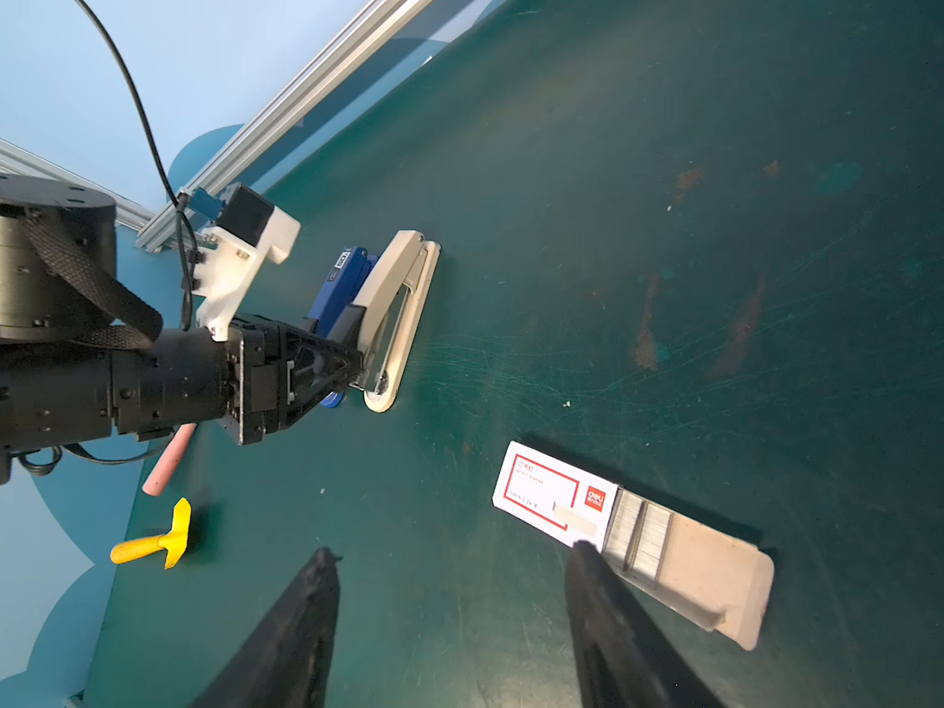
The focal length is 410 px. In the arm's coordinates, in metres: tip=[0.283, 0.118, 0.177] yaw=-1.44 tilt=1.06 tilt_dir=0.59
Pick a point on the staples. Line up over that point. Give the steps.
Staples: pixel (542, 494)
Spot straight below the gripper: (630, 545)
Offset right in the picture ≈ -0.044 m
Offset up in the picture ≈ 0.025 m
Picture right, in the arm's axes = (cos(yaw), sin(yaw)) = (cos(-1.44), sin(-1.44)) = (0.130, -0.991)
Picture up, in the arm's axes = (-sin(yaw), cos(yaw)) = (0.991, 0.130)
Move = offset right × picture right + offset up × picture up = -0.044 × (0.130, -0.991) + 0.025 × (0.991, 0.130) = (0.019, 0.047) m
New position = tip + move = (0.283, 0.118) + (0.019, 0.047) = (0.302, 0.165) m
Distance to move = √(0.019² + 0.047²) = 0.051 m
Lined up before moving (within 0.02 m)? 0.051 ≥ 0.02, so no
